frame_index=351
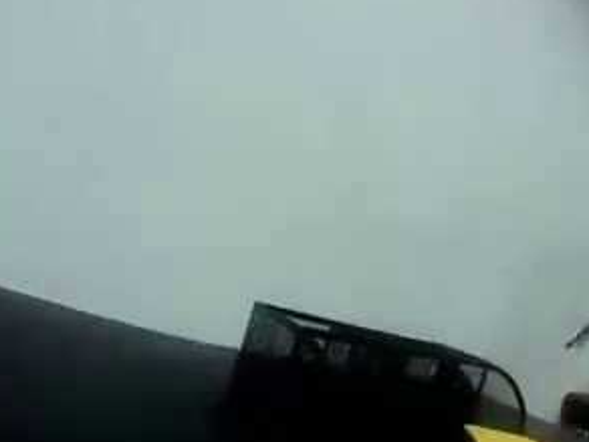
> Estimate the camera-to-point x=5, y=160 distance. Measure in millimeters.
Approximately 467 mm
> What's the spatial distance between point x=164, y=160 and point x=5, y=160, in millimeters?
Approximately 222 mm
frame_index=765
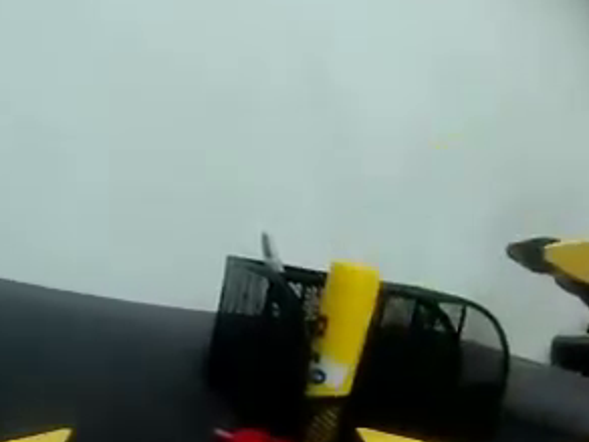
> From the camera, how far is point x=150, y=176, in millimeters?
Approximately 574 mm
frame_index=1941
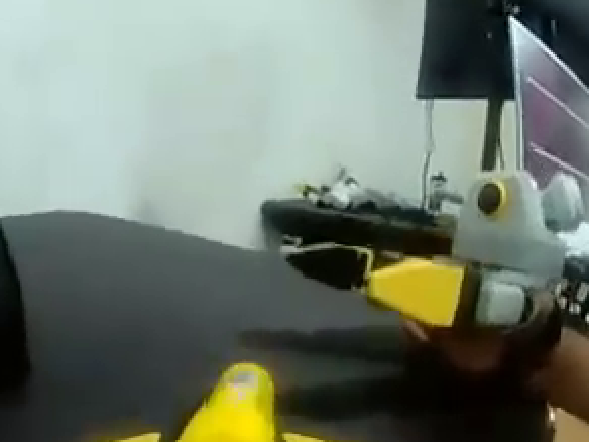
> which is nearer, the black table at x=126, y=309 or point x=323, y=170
The black table at x=126, y=309
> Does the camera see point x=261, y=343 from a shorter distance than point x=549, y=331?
No
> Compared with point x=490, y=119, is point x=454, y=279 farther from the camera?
No
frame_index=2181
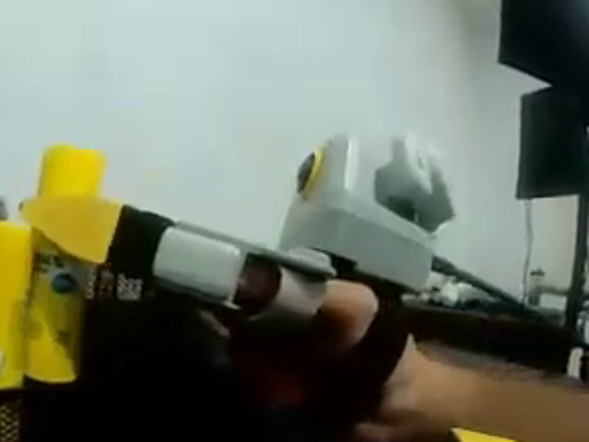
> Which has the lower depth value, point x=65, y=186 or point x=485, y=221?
Point x=65, y=186
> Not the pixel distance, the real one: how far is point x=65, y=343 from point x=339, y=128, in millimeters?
Approximately 1007 mm
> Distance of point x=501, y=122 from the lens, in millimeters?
Approximately 2258 mm
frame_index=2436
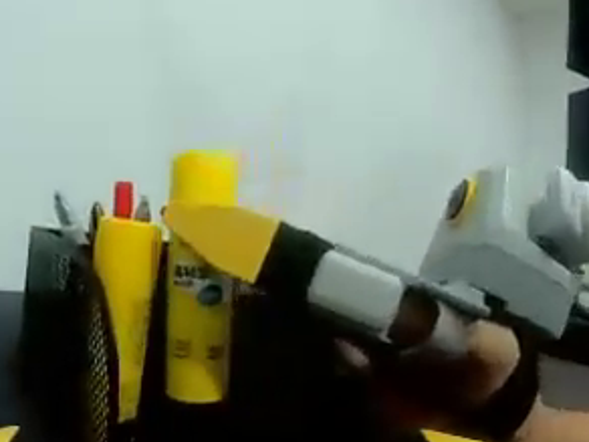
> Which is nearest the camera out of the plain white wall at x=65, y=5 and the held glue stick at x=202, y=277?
The held glue stick
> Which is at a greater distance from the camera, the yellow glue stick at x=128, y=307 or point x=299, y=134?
Point x=299, y=134
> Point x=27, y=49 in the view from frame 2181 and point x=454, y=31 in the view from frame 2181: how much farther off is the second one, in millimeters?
Approximately 1375 mm
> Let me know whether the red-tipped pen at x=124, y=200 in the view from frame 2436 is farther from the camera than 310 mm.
No
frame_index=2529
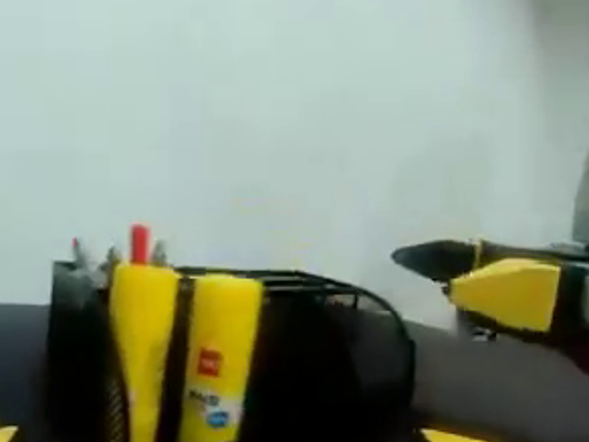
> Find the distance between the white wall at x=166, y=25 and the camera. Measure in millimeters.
Approximately 575 mm
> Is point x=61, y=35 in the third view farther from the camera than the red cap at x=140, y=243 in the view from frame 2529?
Yes
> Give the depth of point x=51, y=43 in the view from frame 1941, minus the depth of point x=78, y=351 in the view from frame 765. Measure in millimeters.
259 mm
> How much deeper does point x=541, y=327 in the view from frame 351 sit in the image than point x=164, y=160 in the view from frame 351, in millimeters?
Approximately 456 mm
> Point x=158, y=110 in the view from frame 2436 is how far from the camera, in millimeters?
Approximately 603 mm
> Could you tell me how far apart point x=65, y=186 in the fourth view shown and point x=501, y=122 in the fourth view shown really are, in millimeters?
Approximately 2531 mm
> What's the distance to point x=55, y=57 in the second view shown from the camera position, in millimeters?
Approximately 495 mm
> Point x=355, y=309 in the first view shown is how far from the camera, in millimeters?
Approximately 722 mm
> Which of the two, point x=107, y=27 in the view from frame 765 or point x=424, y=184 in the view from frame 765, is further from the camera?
Point x=424, y=184 in the view from frame 765
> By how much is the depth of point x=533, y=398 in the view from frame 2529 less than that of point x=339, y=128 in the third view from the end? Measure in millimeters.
728 mm
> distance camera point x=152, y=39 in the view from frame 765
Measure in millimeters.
Approximately 565 mm
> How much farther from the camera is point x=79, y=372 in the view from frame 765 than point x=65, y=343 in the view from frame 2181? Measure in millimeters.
93 mm
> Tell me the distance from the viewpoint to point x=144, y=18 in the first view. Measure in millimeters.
Approximately 549 mm
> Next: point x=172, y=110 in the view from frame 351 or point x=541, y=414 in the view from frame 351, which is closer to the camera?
Point x=172, y=110 in the view from frame 351
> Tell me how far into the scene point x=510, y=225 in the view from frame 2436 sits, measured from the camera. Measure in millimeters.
Approximately 166 mm
